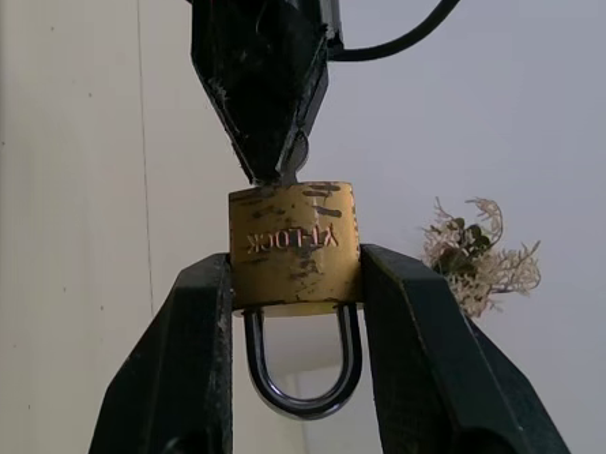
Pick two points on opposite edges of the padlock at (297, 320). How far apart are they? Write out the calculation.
True size: about 4.6 cm
Opposite edges: (292, 184), (301, 417)
Size in pixels = sqrt((301 - 292)^2 + (417 - 184)^2) = 233 px
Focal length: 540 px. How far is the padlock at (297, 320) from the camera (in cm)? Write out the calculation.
Distance from the camera = focal length * true size / size in pixels = 540 * 4.6 / 233 = 10.7 cm
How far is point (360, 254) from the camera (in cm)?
10.2
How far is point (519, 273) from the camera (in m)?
0.608
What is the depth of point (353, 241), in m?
0.100
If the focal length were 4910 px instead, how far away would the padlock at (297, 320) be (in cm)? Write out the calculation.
Distance from the camera = focal length * true size / size in pixels = 4910 * 4.6 / 233 = 96.9 cm
